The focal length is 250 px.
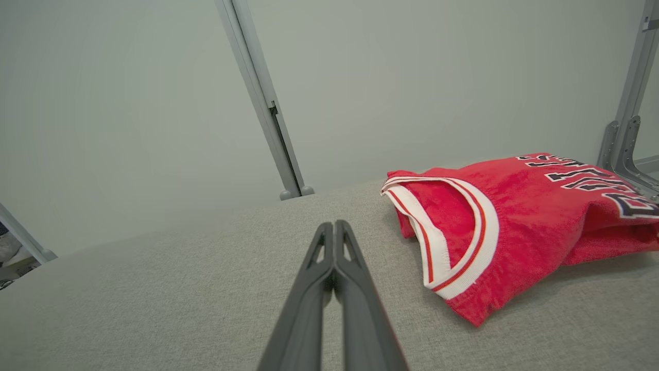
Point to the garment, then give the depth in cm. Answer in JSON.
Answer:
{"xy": [515, 216], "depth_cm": 20.3}

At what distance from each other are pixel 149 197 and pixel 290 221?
0.663 m

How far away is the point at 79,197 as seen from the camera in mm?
787

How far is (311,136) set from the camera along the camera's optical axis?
0.704 m

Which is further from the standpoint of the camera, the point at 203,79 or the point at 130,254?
the point at 203,79

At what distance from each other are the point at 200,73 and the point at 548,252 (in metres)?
0.754

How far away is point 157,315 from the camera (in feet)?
0.855

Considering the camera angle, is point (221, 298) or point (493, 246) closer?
point (493, 246)

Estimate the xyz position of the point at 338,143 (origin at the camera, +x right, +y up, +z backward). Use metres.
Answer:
(0.026, 0.179, -0.715)

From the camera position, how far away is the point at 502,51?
60.3 cm

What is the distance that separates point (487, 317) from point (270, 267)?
20.9cm

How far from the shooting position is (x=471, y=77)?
0.632m

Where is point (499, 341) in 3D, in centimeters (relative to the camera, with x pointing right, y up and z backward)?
(11.8, -9.3, -17.1)

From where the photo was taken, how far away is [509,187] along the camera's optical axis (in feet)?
0.753

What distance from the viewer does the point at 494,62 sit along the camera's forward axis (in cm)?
61.5

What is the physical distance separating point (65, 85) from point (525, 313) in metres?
1.028

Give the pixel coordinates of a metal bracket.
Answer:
(631, 141)

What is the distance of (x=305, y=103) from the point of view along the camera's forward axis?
2.177 feet

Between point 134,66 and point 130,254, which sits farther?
point 134,66
